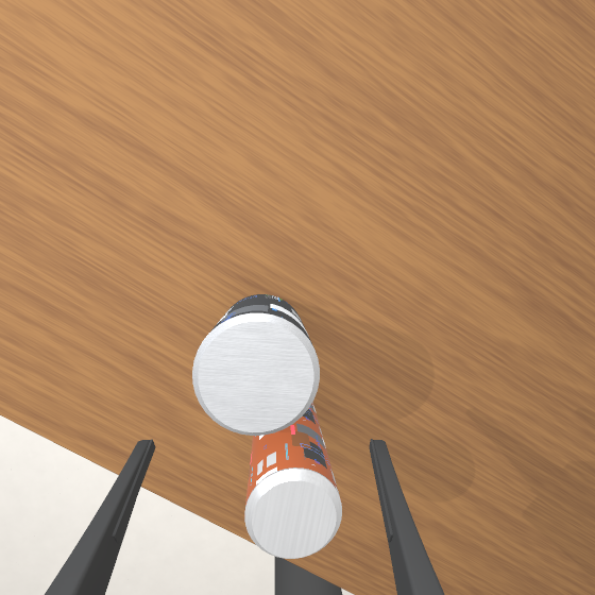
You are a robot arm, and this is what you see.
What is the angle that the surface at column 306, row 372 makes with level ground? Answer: About 0 degrees
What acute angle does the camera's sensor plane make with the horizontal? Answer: About 8 degrees
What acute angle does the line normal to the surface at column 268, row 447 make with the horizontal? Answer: About 0 degrees
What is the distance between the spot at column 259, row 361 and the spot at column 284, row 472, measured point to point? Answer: About 5.9 cm
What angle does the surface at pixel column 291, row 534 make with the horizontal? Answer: About 0 degrees
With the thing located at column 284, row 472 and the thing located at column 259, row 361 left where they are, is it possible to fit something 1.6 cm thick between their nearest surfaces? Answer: No
